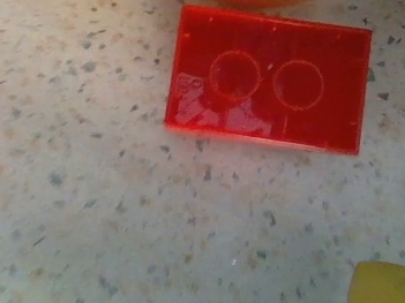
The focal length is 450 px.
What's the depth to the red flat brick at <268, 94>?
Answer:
Somewhere near 11.4 cm.
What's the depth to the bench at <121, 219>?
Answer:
Somewhere near 13.2 cm.
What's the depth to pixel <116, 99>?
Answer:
Somewhere near 13.3 cm.
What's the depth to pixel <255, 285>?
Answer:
Somewhere near 13.4 cm.
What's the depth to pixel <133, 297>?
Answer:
Somewhere near 13.1 cm.
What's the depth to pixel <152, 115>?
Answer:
Somewhere near 13.4 cm.
